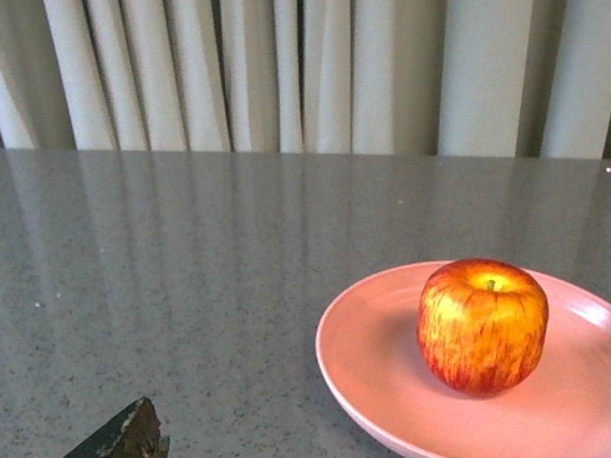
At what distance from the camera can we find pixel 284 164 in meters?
0.70

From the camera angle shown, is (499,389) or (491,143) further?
(491,143)

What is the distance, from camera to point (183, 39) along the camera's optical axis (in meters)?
0.67

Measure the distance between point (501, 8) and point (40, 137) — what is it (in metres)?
0.57

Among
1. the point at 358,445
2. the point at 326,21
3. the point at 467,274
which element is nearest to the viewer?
the point at 358,445

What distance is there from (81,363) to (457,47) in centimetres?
52.5

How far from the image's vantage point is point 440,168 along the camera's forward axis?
0.69 metres

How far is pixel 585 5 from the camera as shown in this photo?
0.63 metres

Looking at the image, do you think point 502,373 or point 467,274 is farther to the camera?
point 467,274

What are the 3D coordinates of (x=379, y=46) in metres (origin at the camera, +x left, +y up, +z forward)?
(-0.082, 0.200, 0.664)

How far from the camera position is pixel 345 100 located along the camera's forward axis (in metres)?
0.70

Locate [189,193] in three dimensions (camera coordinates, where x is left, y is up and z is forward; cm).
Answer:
(11.9, 3.5, 61.9)

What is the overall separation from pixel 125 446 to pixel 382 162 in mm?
645

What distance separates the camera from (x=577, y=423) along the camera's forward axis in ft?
0.96

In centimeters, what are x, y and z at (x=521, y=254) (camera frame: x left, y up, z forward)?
(-18.3, -2.1, 48.7)

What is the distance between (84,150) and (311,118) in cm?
28.2

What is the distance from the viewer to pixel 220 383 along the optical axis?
0.34 m

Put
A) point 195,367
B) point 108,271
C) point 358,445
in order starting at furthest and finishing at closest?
point 108,271
point 195,367
point 358,445

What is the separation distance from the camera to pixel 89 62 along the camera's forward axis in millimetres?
699

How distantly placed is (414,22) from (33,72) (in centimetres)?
44.9

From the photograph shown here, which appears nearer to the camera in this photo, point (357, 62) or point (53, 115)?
point (357, 62)

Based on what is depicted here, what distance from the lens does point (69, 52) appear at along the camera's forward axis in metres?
0.69

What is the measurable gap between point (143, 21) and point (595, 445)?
1.973 feet
